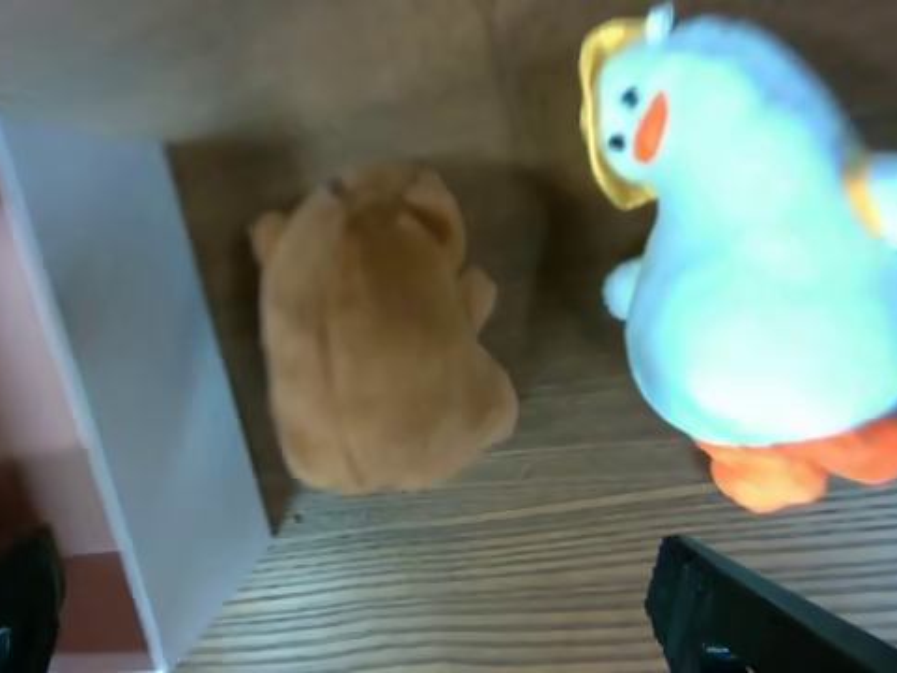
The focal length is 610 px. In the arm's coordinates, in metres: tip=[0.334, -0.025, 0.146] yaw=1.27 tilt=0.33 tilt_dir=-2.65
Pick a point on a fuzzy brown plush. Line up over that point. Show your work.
Fuzzy brown plush: pixel (382, 337)
Going straight down, the gripper lands at: (440, 394)
Offset right in the image ≈ -0.015 m
Offset up in the image ≈ 0.018 m
Image right, in the arm's axes = (cos(yaw), sin(yaw)) = (cos(1.27), sin(1.27)) = (0.296, 0.955)
Image up, in the arm's axes = (-sin(yaw), cos(yaw)) = (-0.955, 0.296)
Move = offset right * image right + offset up * image up = -0.015 * (0.296, 0.955) + 0.018 * (-0.955, 0.296) = (-0.022, -0.009) m
Goal = tip + move = (0.334, -0.025) + (-0.022, -0.009) = (0.312, -0.034) m
Distance to move = sqrt((-0.022)^2 + (-0.009)^2) = 0.024 m
Lined up to begin with (within 0.02 m)? 0.024 >= 0.02, so no
